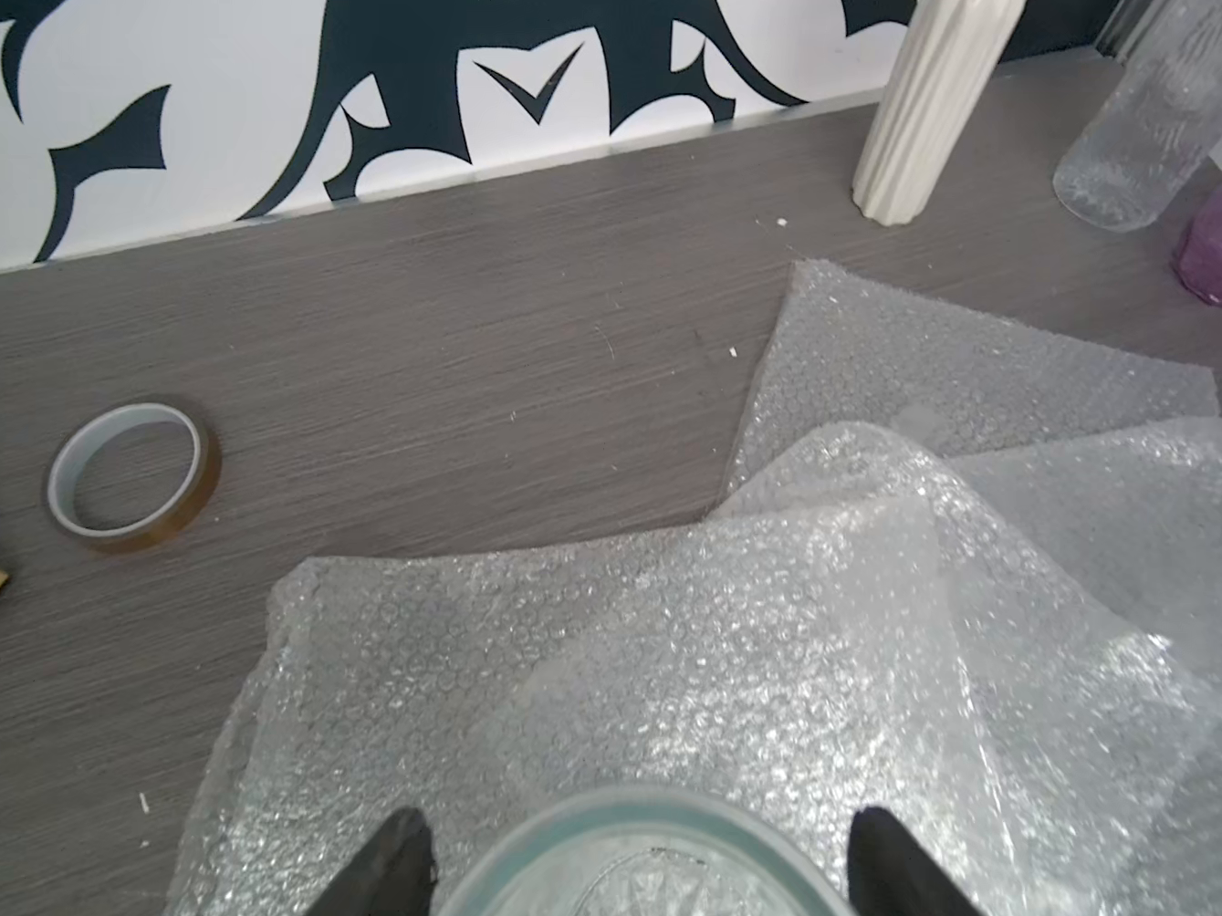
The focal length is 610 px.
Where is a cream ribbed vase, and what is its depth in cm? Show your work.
Position in the image: (925, 121)
Endpoints: (895, 65), (973, 106)
Size in the image = √((973 - 895)² + (106 - 65)²) = 88 px
True size ≈ 5.7 cm
Depth = focal length · true size / size in the image = 610 · 5.7 / 88 = 39.5 cm
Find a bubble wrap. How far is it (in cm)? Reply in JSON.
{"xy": [955, 376], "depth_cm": 42.4}
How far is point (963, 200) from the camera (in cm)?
50.5
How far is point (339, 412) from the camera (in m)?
0.399
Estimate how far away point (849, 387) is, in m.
0.417
